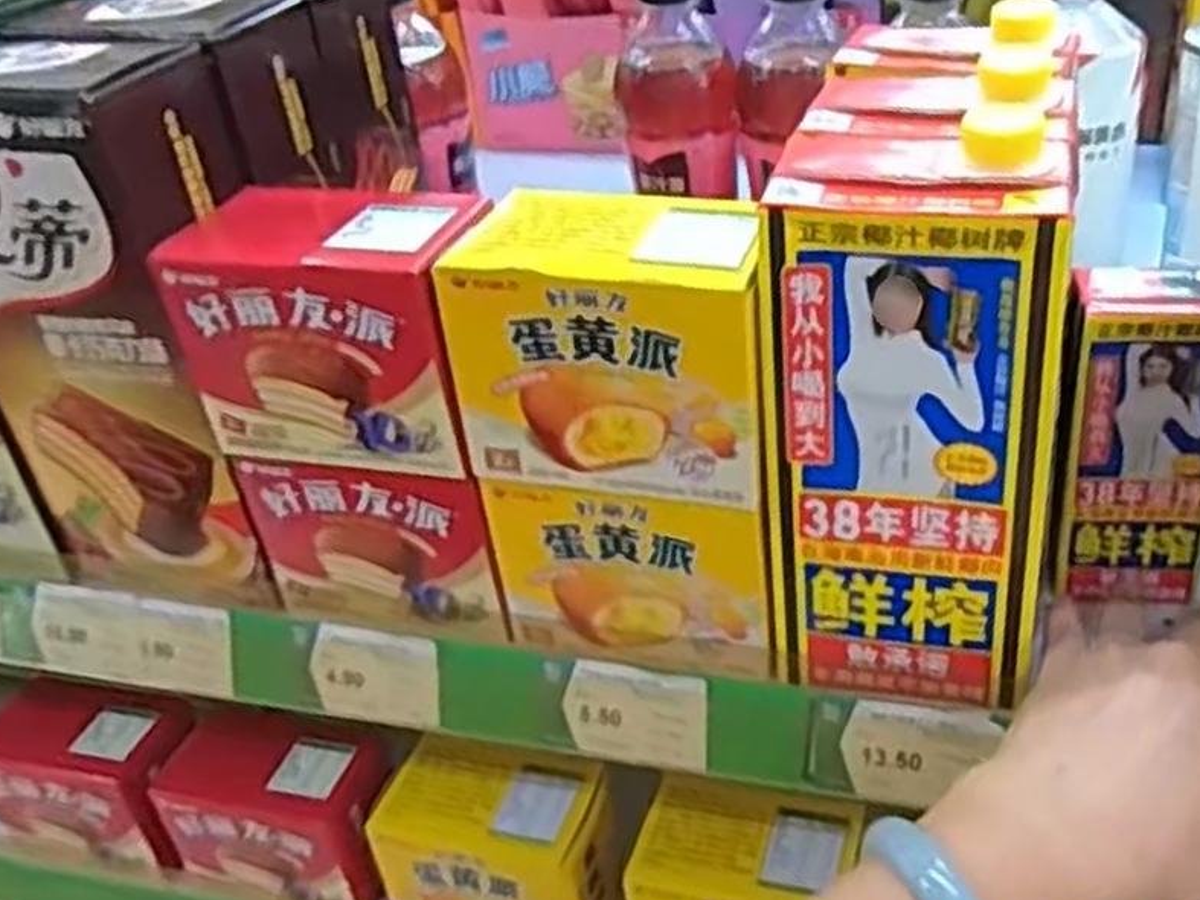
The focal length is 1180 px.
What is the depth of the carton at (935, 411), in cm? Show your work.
Opposite edges: (904, 120), (904, 698)
Real span ~ 20.1 cm
Apparent span = 698 - 120 = 578 px
Depth = focal length * real span / apparent span = 1180 * 20.1 / 578 = 41.0 cm
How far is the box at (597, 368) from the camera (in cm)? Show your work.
Opposite edges: (445, 349), (760, 349)
Real span ~ 11.0 cm
Apparent span = 760 - 445 = 315 px
Depth = focal length * real span / apparent span = 1180 * 11.0 / 315 = 41.2 cm
